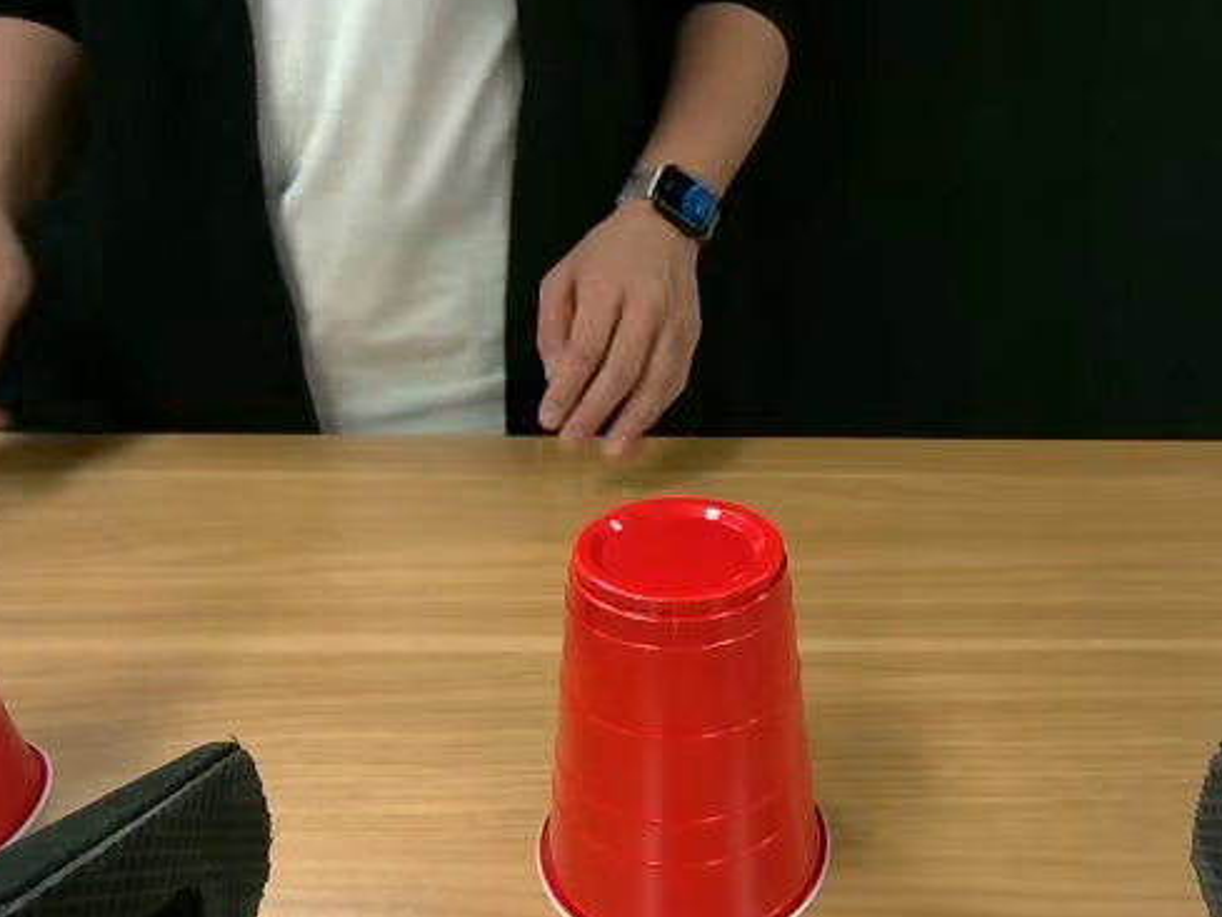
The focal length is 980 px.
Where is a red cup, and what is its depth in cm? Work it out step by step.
Position in the image: (683, 850)
Edges: (561, 730), (805, 730)
Size in the image = 805 − 561 = 244 px
Real size ≈ 7.4 cm
Depth = focal length × real size ÷ size in the image = 980 × 7.4 ÷ 244 = 29.7 cm
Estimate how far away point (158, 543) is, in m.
0.513
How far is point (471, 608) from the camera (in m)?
0.460
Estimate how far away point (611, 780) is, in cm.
27.7
